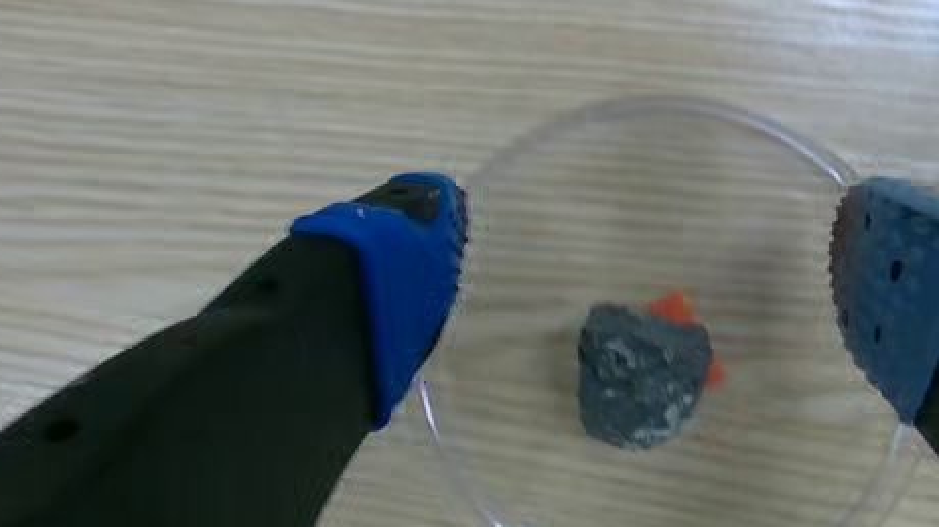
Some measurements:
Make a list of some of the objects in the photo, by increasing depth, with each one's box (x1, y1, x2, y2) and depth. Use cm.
dark gray rock: [578, 304, 712, 450], 13.0 cm
orange plastic piece: [645, 288, 726, 387], 15.3 cm

